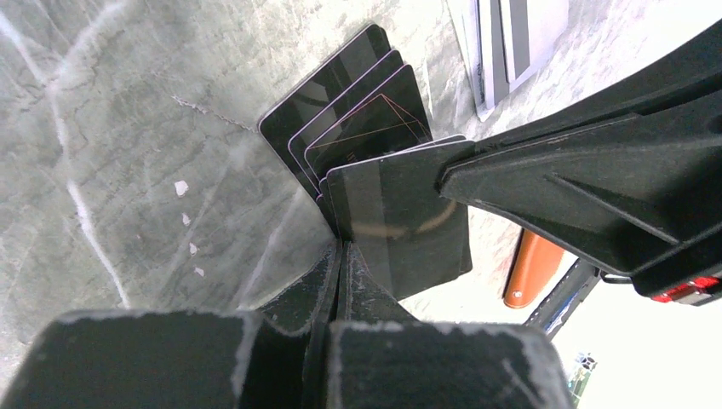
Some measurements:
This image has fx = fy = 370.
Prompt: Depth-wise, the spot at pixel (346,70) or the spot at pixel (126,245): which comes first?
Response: the spot at pixel (126,245)

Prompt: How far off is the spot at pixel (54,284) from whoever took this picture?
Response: 9.2 cm

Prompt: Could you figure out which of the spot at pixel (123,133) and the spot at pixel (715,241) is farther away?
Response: the spot at pixel (715,241)

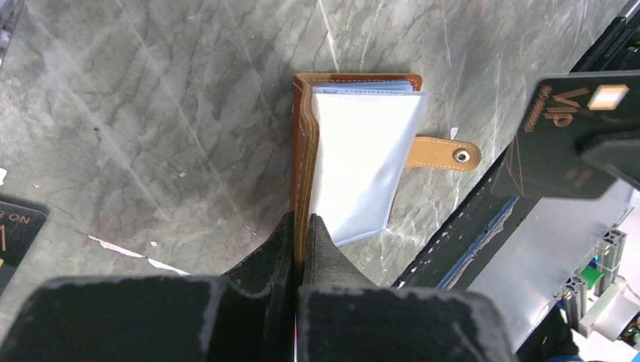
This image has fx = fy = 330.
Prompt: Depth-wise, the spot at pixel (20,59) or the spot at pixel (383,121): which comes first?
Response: the spot at pixel (20,59)

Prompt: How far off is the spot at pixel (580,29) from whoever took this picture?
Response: 26.4 cm

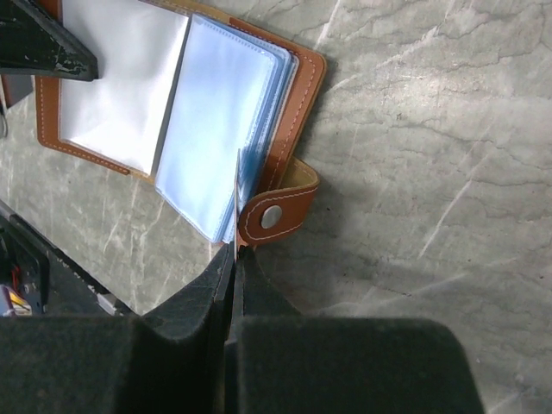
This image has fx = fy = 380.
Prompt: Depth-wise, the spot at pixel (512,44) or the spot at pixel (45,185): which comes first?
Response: the spot at pixel (512,44)

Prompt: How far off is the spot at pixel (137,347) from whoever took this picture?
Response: 3.3 cm

